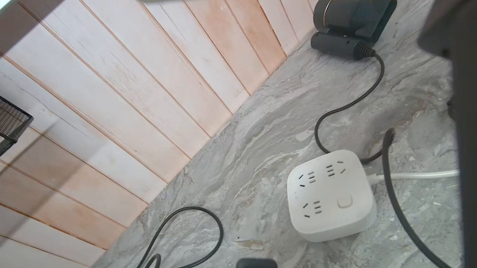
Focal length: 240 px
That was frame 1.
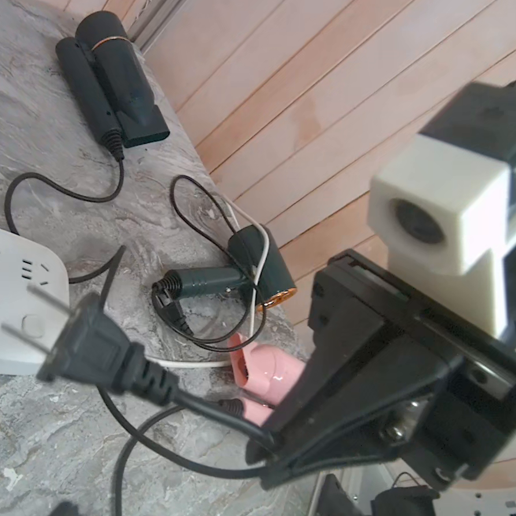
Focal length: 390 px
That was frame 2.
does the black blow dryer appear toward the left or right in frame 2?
left
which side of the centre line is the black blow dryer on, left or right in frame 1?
right
